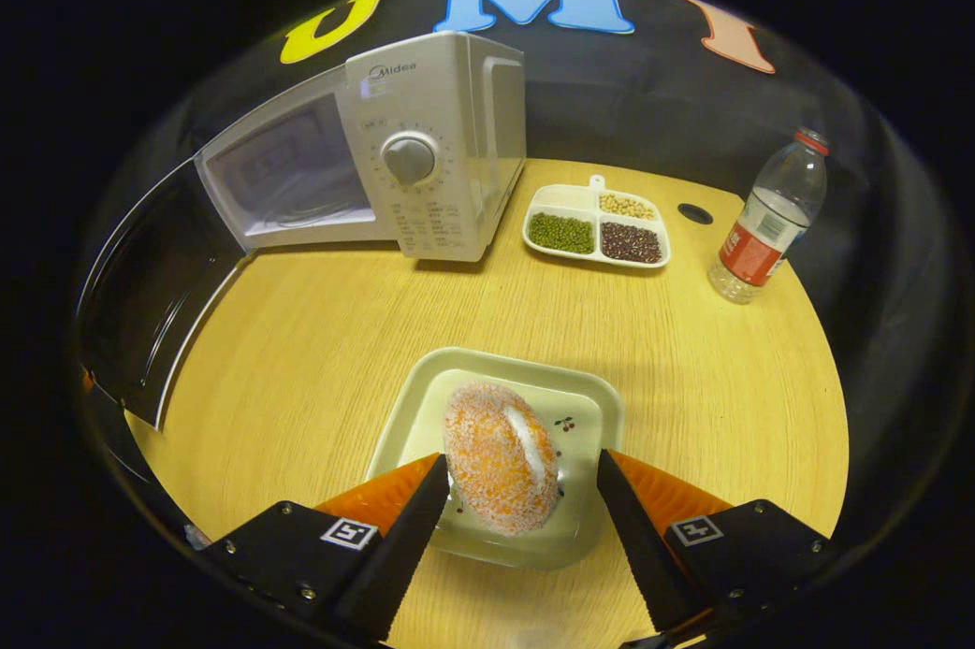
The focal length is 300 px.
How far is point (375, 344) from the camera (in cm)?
23.2
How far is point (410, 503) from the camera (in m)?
0.096
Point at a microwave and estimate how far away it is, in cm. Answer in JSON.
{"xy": [376, 156], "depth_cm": 16.3}
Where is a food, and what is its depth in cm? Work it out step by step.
Location: (560, 233)
Opposite edges: (528, 226), (593, 239)
Span in the image = √((593 − 528)² + (239 − 226)²) = 66 px
Actual span ≈ 7.1 cm
Depth = focal length × actual span / span in the image = 300 × 7.1 / 66 = 32.3 cm
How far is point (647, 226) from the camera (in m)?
0.307
